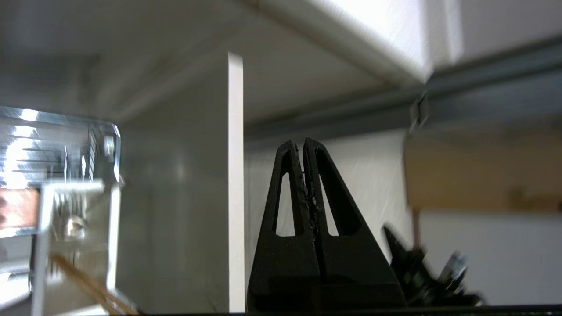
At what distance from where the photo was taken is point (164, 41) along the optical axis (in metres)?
0.38

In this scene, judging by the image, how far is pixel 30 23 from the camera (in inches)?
13.03

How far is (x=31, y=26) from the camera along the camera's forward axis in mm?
337

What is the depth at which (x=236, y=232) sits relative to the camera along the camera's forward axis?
277mm

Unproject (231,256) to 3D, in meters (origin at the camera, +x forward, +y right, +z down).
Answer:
(0.261, -0.044, 0.085)

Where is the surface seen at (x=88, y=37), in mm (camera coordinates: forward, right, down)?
(364, -246, -162)

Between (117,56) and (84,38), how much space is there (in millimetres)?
49

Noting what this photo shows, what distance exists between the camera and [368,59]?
16.61 inches

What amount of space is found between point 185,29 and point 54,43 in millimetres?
178

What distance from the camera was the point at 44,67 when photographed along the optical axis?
429mm

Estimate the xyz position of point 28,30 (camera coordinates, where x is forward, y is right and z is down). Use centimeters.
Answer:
(34.2, -30.2, -16.0)

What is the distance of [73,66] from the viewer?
0.43 m

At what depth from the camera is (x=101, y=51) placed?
1.300ft

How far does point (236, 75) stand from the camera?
30.6cm
